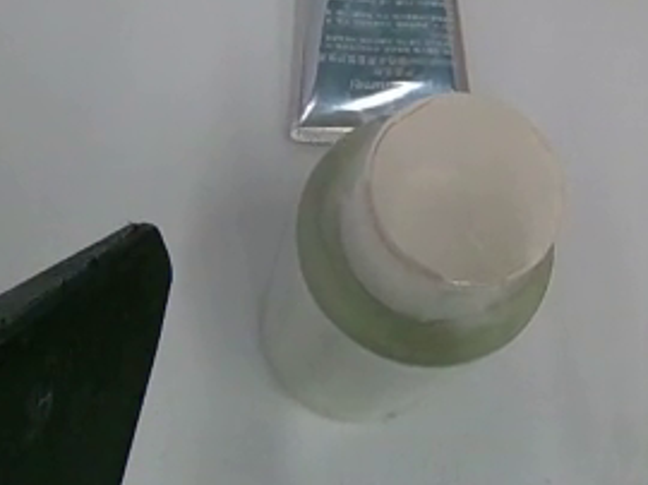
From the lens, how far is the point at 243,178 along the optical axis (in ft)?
1.200

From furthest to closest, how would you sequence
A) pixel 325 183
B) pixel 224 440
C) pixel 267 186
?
1. pixel 267 186
2. pixel 224 440
3. pixel 325 183

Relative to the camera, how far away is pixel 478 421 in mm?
350

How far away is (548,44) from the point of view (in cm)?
40.1

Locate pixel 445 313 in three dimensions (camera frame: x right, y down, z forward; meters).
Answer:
(0.029, 0.016, 0.220)

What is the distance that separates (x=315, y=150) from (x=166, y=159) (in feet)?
0.186

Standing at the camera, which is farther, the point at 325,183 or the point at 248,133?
the point at 248,133

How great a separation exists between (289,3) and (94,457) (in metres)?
0.291

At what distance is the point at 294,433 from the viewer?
0.342 metres

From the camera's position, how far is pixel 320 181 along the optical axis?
0.782 feet

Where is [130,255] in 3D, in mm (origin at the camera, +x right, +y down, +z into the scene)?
(-27, 2, 139)

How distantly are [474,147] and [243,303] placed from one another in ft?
0.528

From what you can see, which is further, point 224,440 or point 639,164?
point 639,164

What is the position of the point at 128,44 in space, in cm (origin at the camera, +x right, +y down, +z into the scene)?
(-7.6, -7.8, 37.5)

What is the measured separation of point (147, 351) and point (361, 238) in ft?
0.247

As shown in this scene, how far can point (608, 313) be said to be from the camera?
0.369 metres

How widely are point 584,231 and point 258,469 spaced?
0.157m

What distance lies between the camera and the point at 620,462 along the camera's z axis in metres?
0.352

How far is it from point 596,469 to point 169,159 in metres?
0.198

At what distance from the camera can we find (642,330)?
1.209 feet

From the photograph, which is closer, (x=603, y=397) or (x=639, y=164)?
(x=603, y=397)

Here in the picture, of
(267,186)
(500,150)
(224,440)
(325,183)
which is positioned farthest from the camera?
(267,186)

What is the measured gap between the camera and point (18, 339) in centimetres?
10.6
